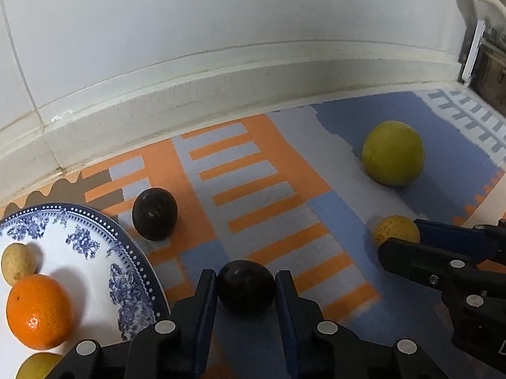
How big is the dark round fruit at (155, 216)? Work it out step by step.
True size ≈ 3.1 cm
Endpoints: (155, 187), (155, 240)
Size in pixels = 240 - 187 = 53 px
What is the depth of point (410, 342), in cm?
6.3
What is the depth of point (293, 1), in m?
0.196
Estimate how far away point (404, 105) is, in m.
0.267
